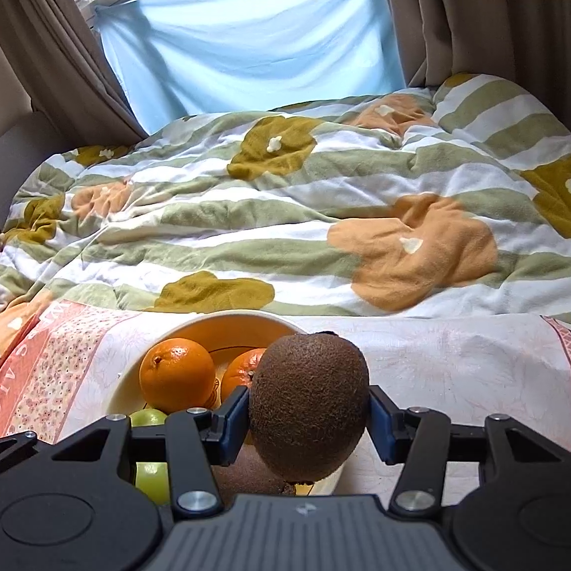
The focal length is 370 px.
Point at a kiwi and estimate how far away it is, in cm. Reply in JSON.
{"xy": [308, 391], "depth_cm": 11.7}
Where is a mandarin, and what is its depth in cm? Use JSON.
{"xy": [176, 371], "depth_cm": 25.5}
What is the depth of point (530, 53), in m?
0.785
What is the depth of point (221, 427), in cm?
10.3
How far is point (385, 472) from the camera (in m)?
0.224
